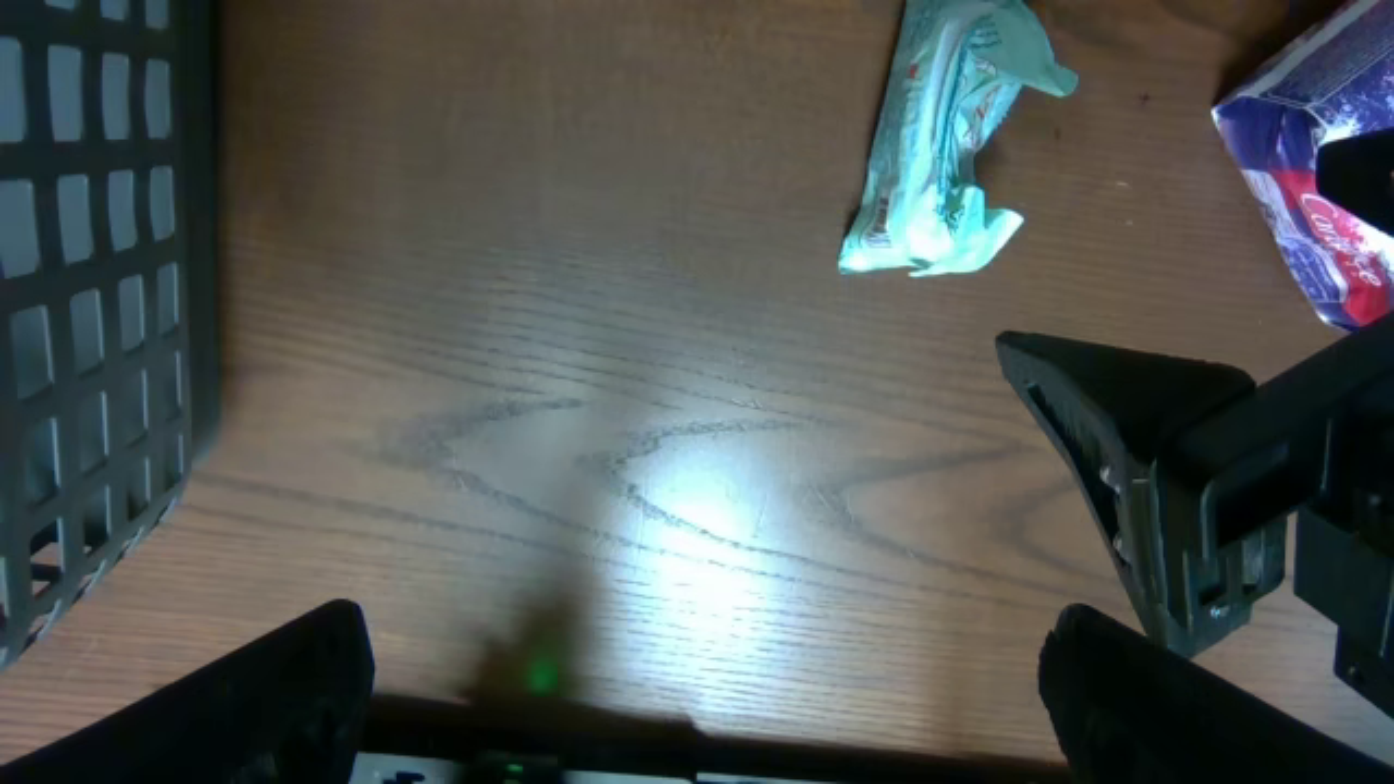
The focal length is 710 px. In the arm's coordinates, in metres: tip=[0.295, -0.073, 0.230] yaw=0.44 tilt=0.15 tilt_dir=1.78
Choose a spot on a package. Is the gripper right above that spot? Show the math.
Package: at (1314, 99)
Going straight down, the gripper lands at: (684, 306)
Error right in the picture ~ 0.229 m
Error up in the picture ~ 0.087 m
Picture right, in the arm's axes = (cos(yaw), sin(yaw)) = (cos(0.44), sin(0.44)) = (0.905, 0.426)
Picture up, in the arm's axes = (-sin(yaw), cos(yaw)) = (-0.426, 0.905)
Move = error right * picture right + error up * picture up = 0.229 * (0.905, 0.426) + 0.087 * (-0.426, 0.905) = (0.170, 0.176) m
Target = tip + move = (0.295, -0.073) + (0.170, 0.176) = (0.465, 0.103) m
Length of the move = sqrt(0.170**2 + 0.176**2) = 0.245 m
Lined up (within 0.02 m)? 0.245 >= 0.02, so no
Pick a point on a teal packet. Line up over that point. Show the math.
Teal packet: at (974, 53)
Going straight down, the gripper lands at: (684, 306)
Error right in the picture ~ 0.101 m
Error up in the picture ~ 0.100 m
Picture right, in the arm's axes = (cos(yaw), sin(yaw)) = (cos(0.44), sin(0.44)) = (0.905, 0.426)
Picture up, in the arm's axes = (-sin(yaw), cos(yaw)) = (-0.426, 0.905)
Move = error right * picture right + error up * picture up = 0.101 * (0.905, 0.426) + 0.100 * (-0.426, 0.905) = (0.049, 0.134) m
Target = tip + move = (0.295, -0.073) + (0.049, 0.134) = (0.344, 0.061) m
Length of the move = sqrt(0.049**2 + 0.134**2) = 0.143 m
Already lined up (within 0.02 m)? 0.143 >= 0.02, so no
